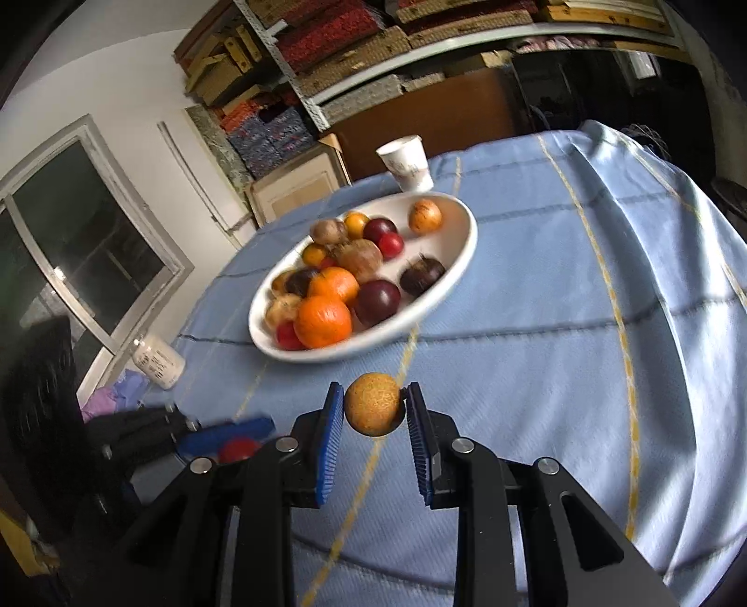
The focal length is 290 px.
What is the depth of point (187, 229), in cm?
122.2
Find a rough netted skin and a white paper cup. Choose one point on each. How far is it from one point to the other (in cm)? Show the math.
Rough netted skin: pixel (373, 407), depth ≈ 11.4 cm
White paper cup: pixel (405, 163), depth ≈ 39.1 cm
Gap in the image plane ≈ 27.6 cm
Depth gap = 39.1 − 11.4 = 27.7 cm
Total distance = √(gap in the image plane² + depth gap²) = √(27.6² + 27.7²) = 39.1 cm
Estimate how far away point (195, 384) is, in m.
0.334
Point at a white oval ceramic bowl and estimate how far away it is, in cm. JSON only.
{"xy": [461, 261], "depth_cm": 20.2}
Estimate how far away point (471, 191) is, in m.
0.353
